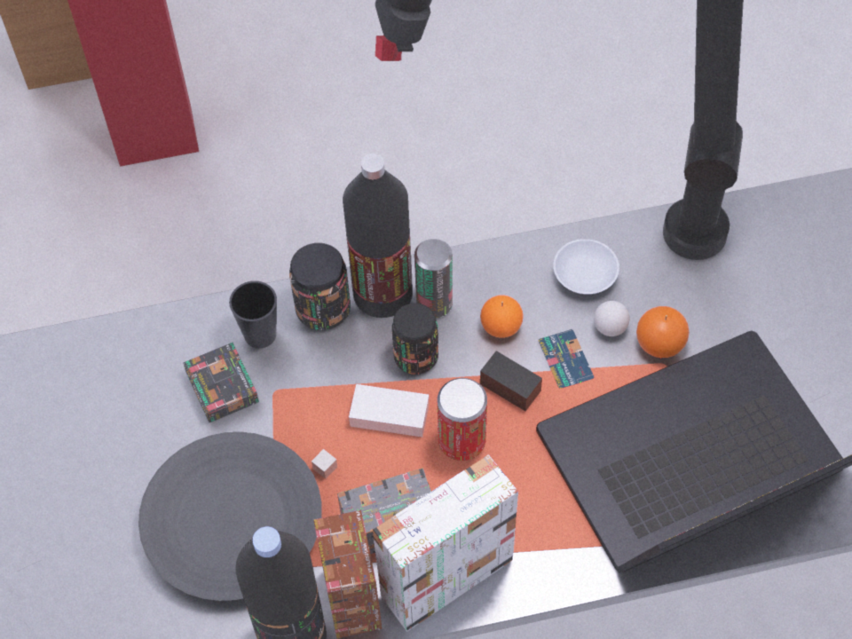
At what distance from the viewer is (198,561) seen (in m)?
1.983

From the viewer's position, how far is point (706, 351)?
212.6 cm

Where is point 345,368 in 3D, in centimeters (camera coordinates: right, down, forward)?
(-11.4, 7.0, 213.8)

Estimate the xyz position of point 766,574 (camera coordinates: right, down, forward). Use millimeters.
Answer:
(649, 487, 2869)

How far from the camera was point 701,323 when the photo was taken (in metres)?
2.167

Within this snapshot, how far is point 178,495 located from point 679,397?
2.297 ft

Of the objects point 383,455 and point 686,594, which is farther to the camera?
point 686,594

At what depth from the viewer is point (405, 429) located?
6.778 ft

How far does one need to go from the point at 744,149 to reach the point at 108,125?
1.416 meters

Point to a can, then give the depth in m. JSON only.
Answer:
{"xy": [434, 276], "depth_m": 2.080}

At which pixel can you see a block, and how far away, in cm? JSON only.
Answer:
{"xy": [510, 381], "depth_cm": 207.8}

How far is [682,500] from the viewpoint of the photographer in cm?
200.6

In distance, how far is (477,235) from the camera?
3291mm

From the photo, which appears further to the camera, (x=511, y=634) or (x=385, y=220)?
(x=511, y=634)

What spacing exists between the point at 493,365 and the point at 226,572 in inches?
18.13

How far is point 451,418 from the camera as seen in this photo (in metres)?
1.958

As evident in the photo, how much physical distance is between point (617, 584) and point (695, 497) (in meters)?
0.161

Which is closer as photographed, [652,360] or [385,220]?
[385,220]

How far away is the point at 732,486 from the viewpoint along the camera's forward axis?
2017 mm
